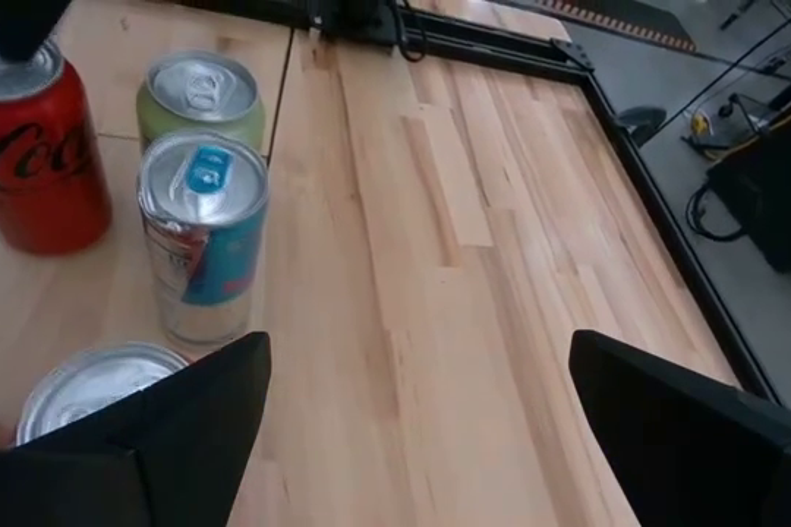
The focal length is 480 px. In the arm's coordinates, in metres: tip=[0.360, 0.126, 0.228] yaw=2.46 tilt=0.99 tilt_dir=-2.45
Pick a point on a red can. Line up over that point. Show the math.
Red can: pixel (6, 110)
Where the gripper would land: (286, 500)
Gap right in the image: about -0.158 m
Gap up in the image: about 0.124 m
Image right, in the arm's axes = (cos(yaw), sin(yaw)) = (cos(2.46), sin(2.46)) = (-0.777, 0.630)
Image up, in the arm's axes = (-sin(yaw), cos(yaw)) = (-0.630, -0.777)
Move = gap right * image right + gap up * image up = -0.158 * (-0.777, 0.630) + 0.124 * (-0.630, -0.777) = (0.045, -0.196) m
Target = tip + move = (0.360, 0.126) + (0.045, -0.196) = (0.405, -0.070) m
Distance to move = sqrt(0.045^2 + (-0.196)^2) = 0.201 m
Lined up before moving (within 0.02 m)? 0.201 >= 0.02, so no
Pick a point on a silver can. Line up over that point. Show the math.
Silver can: pixel (204, 173)
Where the gripper would land: (286, 500)
Gap right in the image: about -0.069 m
Gap up in the image: about 0.098 m
Image right, in the arm's axes = (cos(yaw), sin(yaw)) = (cos(2.46), sin(2.46)) = (-0.777, 0.630)
Image up, in the arm's axes = (-sin(yaw), cos(yaw)) = (-0.630, -0.777)
Move = gap right * image right + gap up * image up = -0.069 * (-0.777, 0.630) + 0.098 * (-0.630, -0.777) = (-0.008, -0.120) m
Target = tip + move = (0.360, 0.126) + (-0.008, -0.120) = (0.352, 0.006) m
Distance to move = sqrt((-0.008)^2 + (-0.120)^2) = 0.120 m
Lined up before moving (within 0.02 m)? 0.120 >= 0.02, so no
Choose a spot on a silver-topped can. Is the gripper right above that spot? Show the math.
Silver-topped can: pixel (198, 94)
Where the gripper would land: (286, 500)
Gap right in the image: about -0.084 m
Gap up in the image: about 0.158 m
Image right, in the arm's axes = (cos(yaw), sin(yaw)) = (cos(2.46), sin(2.46)) = (-0.777, 0.630)
Image up, in the arm's axes = (-sin(yaw), cos(yaw)) = (-0.630, -0.777)
Move = gap right * image right + gap up * image up = -0.084 * (-0.777, 0.630) + 0.158 * (-0.630, -0.777) = (-0.034, -0.176) m
Target = tip + move = (0.360, 0.126) + (-0.034, -0.176) = (0.326, -0.050) m
Distance to move = sqrt((-0.034)^2 + (-0.176)^2) = 0.179 m
Lined up (within 0.02 m)? 0.179 >= 0.02, so no
